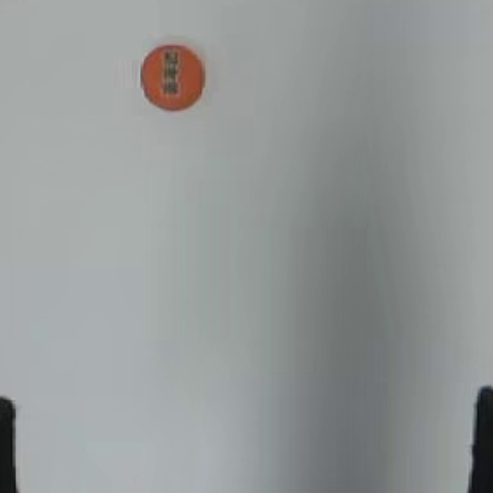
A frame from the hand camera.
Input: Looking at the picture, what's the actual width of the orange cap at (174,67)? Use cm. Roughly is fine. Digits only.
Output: 3
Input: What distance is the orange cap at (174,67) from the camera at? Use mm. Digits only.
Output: 415
